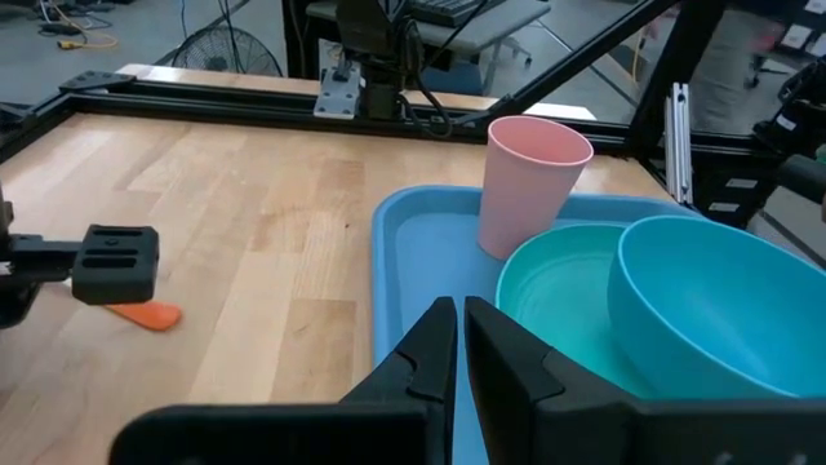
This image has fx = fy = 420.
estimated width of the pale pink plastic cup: 69 millimetres.
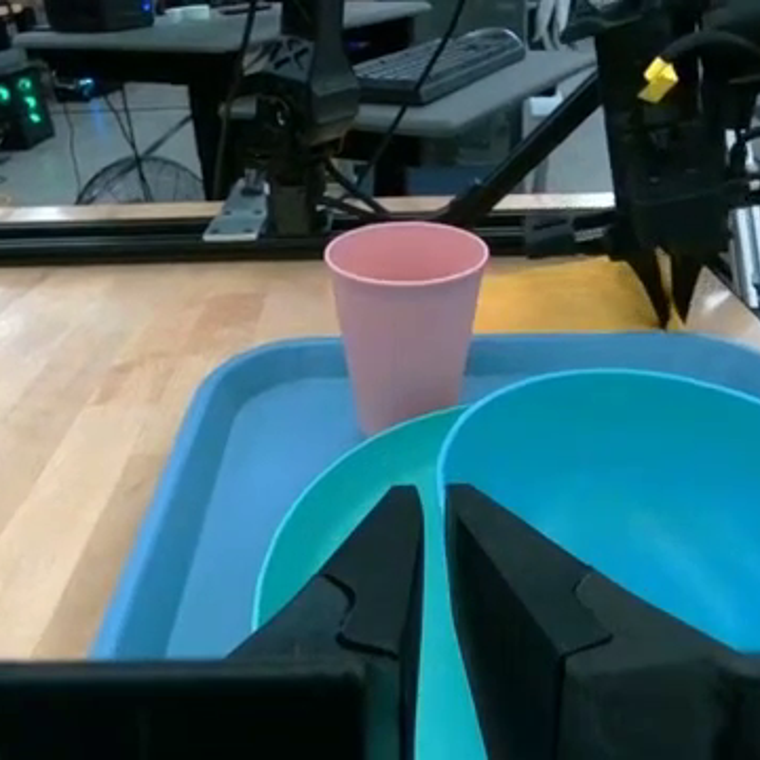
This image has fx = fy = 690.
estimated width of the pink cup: 66 millimetres.
